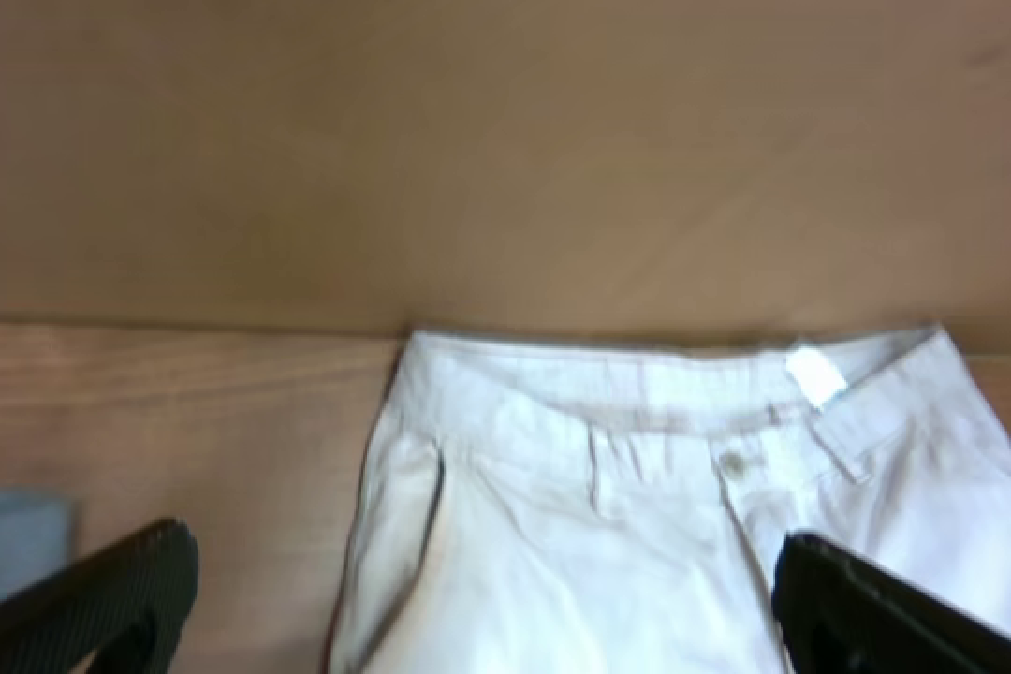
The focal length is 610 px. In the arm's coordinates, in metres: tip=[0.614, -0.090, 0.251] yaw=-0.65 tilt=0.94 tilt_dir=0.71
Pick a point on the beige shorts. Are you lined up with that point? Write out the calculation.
Beige shorts: at (592, 480)
Where the gripper would land if lowered straight down: (351, 606)
Error right in the image ≈ 0.136 m
Error up in the image ≈ 0.074 m
Image right, in the arm's axes = (cos(yaw), sin(yaw)) = (cos(-0.65), sin(-0.65)) = (0.796, -0.605)
Image up, in the arm's axes = (-sin(yaw), cos(yaw)) = (0.605, 0.796)
Move = error right × image right + error up × image up = 0.136 × (0.796, -0.605) + 0.074 × (0.605, 0.796) = (0.153, -0.023) m
New position = tip + move = (0.614, -0.090) + (0.153, -0.023) = (0.767, -0.113) m
Length of the move = √(0.153² + (-0.023)²) = 0.155 m
Lined up (within 0.02 m)? 0.155 ≥ 0.02, so no
